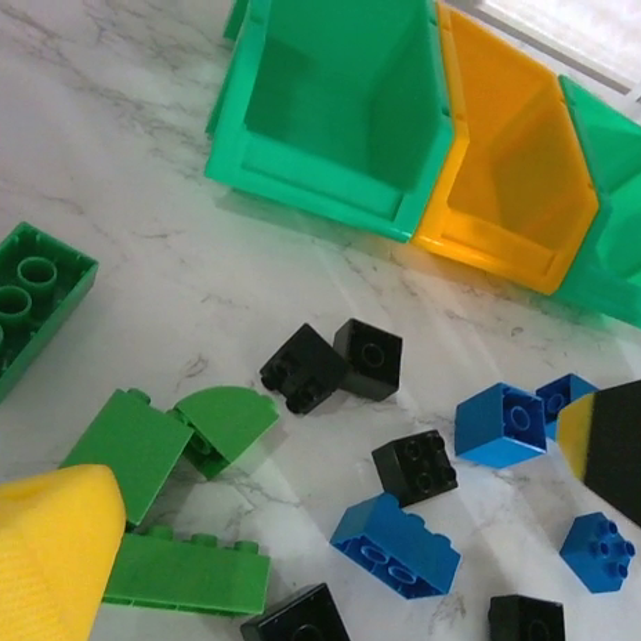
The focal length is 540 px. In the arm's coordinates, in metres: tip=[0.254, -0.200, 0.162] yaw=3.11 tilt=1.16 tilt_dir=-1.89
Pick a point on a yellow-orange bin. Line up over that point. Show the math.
Yellow-orange bin: at (513, 206)
Spot straight below the gripper: (198, 576)
Error right in the image ≈ 0.183 m
Error up in the image ≈ 0.272 m
Image right, in the arm's axes = (cos(yaw), sin(yaw)) = (cos(3.11), sin(3.11)) = (-1.000, 0.032)
Image up, in the arm's axes = (-sin(yaw), cos(yaw)) = (-0.032, -1.000)
Move = error right × image right + error up × image up = 0.183 × (-1.000, 0.032) + 0.272 × (-0.032, -1.000) = (-0.192, -0.266) m
New position = tip + move = (0.254, -0.200) + (-0.192, -0.266) = (0.062, -0.466) m
Distance to move = √((-0.192)² + (-0.266)²) = 0.328 m
Already lined up (within 0.02 m)? 0.328 ≥ 0.02, so no
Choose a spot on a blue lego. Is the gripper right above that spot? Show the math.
Blue lego: at (386, 539)
Spot straight below the gripper: (198, 576)
Error right in the image ≈ 0.073 m
Error up in the image ≈ 0.020 m
Image right, in the arm's axes = (cos(yaw), sin(yaw)) = (cos(3.11), sin(3.11)) = (-1.000, 0.032)
Image up, in the arm's axes = (-sin(yaw), cos(yaw)) = (-0.032, -1.000)
Move = error right × image right + error up × image up = 0.073 × (-1.000, 0.032) + 0.020 × (-0.032, -1.000) = (-0.074, -0.018) m
New position = tip + move = (0.254, -0.200) + (-0.074, -0.018) = (0.180, -0.218) m
Distance to move = √((-0.074)² + (-0.018)²) = 0.076 m
Lined up (within 0.02 m)? 0.076 ≥ 0.02, so no
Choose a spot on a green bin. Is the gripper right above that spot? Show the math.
Green bin: at (330, 125)
Spot straight below the gripper: (198, 576)
Error right in the image ≈ 0.039 m
Error up in the image ≈ 0.291 m
Image right, in the arm's axes = (cos(yaw), sin(yaw)) = (cos(3.11), sin(3.11)) = (-1.000, 0.032)
Image up, in the arm's axes = (-sin(yaw), cos(yaw)) = (-0.032, -1.000)
Move = error right × image right + error up × image up = 0.039 × (-1.000, 0.032) + 0.291 × (-0.032, -1.000) = (-0.048, -0.290) m
New position = tip + move = (0.254, -0.200) + (-0.048, -0.290) = (0.206, -0.490) m
Distance to move = √((-0.048)² + (-0.290)²) = 0.294 m
Lined up (within 0.02 m)? 0.294 ≥ 0.02, so no
